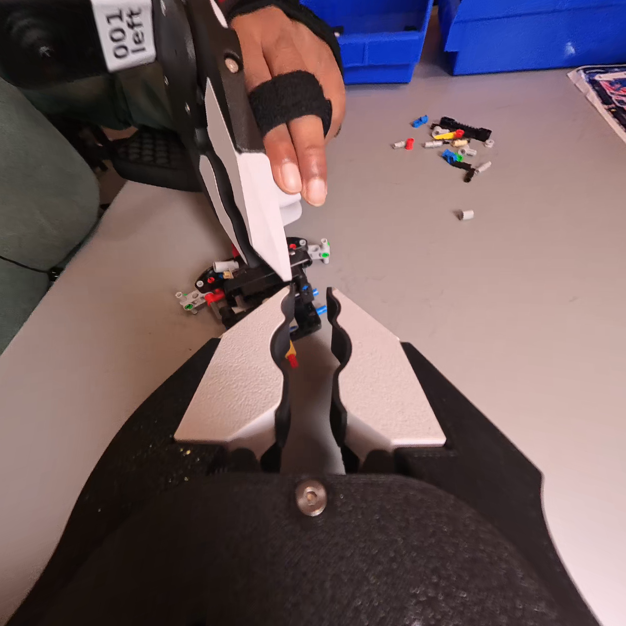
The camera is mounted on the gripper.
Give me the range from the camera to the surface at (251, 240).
14.2cm

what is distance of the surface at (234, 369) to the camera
8.2cm

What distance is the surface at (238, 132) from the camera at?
12.3cm

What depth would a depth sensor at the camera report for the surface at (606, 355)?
15.6cm

